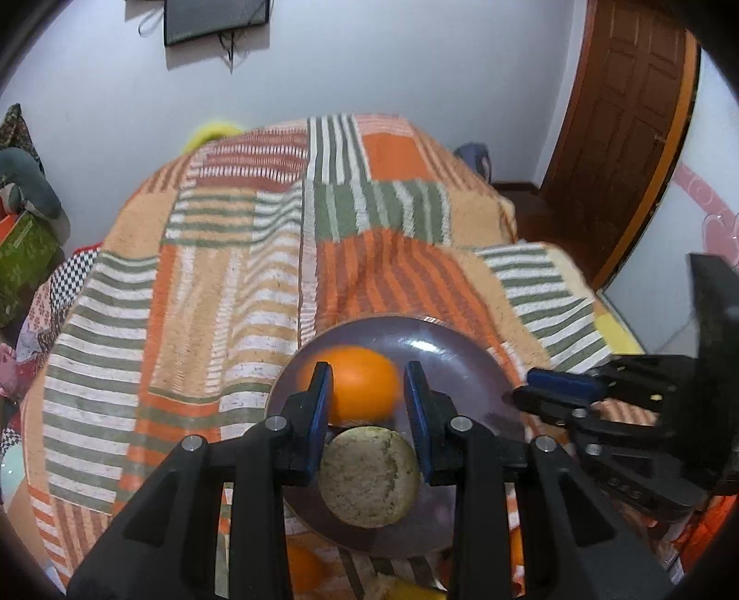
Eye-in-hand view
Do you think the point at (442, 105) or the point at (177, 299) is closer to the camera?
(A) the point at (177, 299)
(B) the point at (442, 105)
A
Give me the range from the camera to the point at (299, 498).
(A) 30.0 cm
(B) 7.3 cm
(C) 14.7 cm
C
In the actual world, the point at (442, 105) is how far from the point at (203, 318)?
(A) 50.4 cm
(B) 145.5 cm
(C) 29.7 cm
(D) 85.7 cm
B
